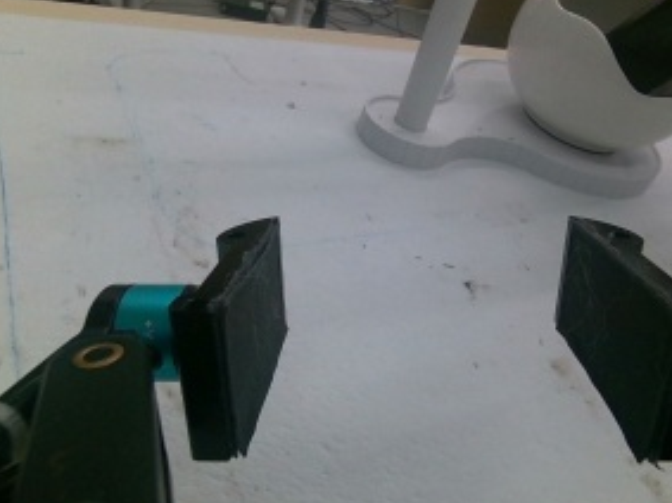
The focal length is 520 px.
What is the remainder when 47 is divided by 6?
The remainder is 5 when 47 is divided by 6.
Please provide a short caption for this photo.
Robot gripper above a marked white tabletop
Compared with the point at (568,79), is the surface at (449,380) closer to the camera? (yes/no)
yes
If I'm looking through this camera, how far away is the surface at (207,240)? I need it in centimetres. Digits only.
21.3
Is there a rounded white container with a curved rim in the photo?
Yes, there is.
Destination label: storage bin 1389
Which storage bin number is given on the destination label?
Bin 1389
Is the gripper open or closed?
The gripper is open.
